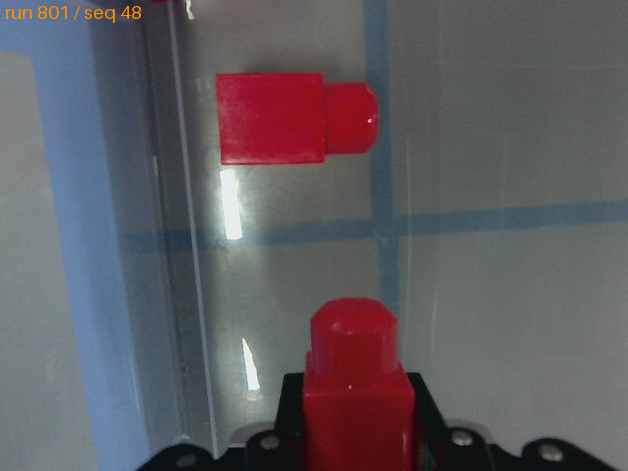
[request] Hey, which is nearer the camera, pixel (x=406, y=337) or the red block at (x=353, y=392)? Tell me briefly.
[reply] The red block at (x=353, y=392), by the look of it.
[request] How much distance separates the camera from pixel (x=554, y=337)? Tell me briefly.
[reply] Roughly 224mm.
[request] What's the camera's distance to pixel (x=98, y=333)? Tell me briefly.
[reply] Close to 155mm.
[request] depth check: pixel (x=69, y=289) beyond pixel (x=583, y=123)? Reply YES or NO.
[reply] NO
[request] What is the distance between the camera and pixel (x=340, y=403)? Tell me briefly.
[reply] The camera is 123mm from pixel (x=340, y=403).
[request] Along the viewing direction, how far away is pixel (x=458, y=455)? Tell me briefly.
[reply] It's about 105mm away.
